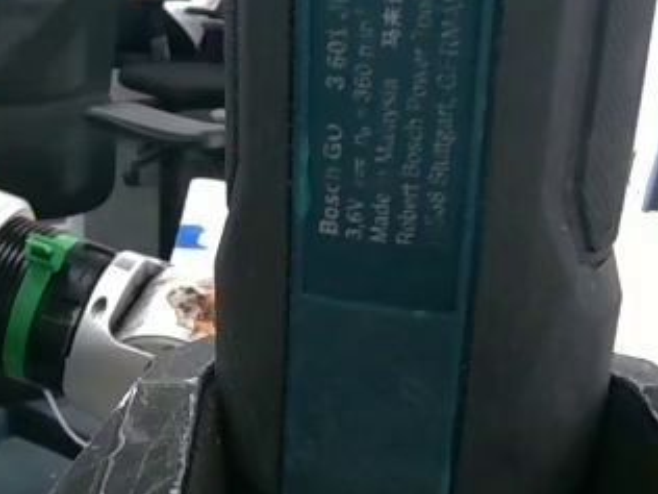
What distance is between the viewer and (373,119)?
6.2 centimetres

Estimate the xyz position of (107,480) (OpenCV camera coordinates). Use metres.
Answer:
(-0.018, 0.019, 0.065)

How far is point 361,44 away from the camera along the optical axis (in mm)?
61

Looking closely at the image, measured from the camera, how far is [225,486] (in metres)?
0.078

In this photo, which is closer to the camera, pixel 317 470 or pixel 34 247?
pixel 317 470

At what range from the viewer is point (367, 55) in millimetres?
61

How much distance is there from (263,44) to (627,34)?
1.09 inches

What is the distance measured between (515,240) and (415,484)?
0.074 ft

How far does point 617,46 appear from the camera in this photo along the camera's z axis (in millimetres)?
62

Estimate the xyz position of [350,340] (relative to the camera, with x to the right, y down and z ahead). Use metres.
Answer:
(0.002, 0.008, 0.066)

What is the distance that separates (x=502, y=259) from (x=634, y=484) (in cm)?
2.7

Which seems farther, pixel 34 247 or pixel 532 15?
pixel 34 247

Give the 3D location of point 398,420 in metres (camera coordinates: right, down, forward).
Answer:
(0.006, 0.014, 0.067)

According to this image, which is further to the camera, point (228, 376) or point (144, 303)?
point (144, 303)

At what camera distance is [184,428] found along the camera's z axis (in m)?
0.070

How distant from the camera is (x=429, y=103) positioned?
0.199 ft

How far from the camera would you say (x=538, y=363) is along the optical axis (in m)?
0.066

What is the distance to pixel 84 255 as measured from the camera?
0.942ft
